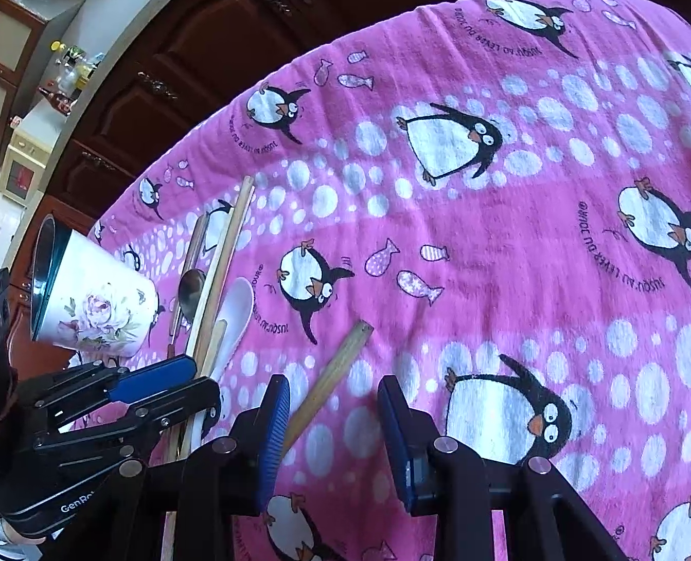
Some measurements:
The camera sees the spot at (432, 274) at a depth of 14 centimetres.
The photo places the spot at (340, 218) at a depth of 18 centimetres.
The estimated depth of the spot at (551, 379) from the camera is 10 centimetres.
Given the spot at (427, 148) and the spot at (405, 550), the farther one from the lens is the spot at (427, 148).
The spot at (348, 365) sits 14 centimetres from the camera.
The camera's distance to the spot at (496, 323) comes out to 12 centimetres.
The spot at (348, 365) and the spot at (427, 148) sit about 12 centimetres from each other.
